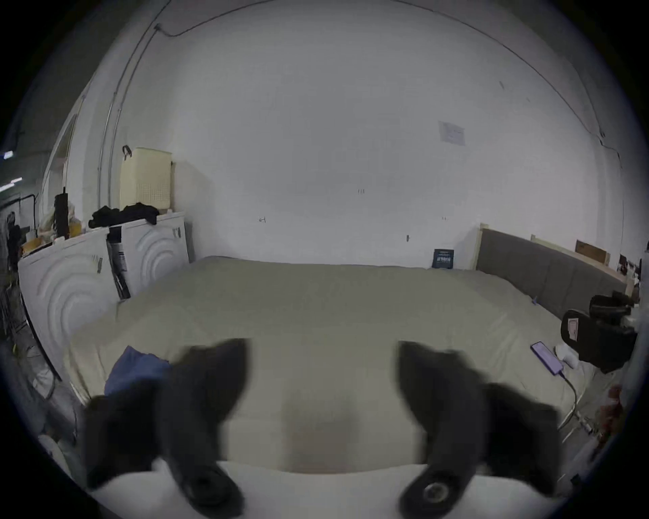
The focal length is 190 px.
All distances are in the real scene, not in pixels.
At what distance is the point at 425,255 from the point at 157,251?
1758mm

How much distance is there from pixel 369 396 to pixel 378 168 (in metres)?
1.180

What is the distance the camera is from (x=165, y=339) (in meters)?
0.413

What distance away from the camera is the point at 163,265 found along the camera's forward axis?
923mm

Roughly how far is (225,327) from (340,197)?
967 mm

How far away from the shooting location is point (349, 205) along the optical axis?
116.8 centimetres

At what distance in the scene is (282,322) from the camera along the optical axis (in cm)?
57.4

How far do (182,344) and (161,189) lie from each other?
1257 millimetres

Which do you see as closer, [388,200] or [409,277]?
[409,277]

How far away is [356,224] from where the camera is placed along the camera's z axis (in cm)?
119.6

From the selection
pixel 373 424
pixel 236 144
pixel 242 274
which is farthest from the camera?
pixel 236 144

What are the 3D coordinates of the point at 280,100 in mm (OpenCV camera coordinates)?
(-306, -1089, 985)

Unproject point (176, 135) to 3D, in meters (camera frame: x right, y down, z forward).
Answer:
(-1.236, -1.041, 1.044)

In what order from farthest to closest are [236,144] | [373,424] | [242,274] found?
[236,144], [242,274], [373,424]

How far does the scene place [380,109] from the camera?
975 mm

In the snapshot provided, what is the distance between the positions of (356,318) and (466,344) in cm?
37.5

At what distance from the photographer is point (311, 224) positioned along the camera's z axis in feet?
3.973

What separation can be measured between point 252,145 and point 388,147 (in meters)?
0.897

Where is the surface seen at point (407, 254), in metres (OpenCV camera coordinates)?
(0.565, -0.039, 1.230)

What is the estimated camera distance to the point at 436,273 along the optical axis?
41.02 inches

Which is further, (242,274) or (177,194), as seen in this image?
(177,194)

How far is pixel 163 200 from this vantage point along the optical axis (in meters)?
1.048

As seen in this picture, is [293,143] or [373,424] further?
[293,143]
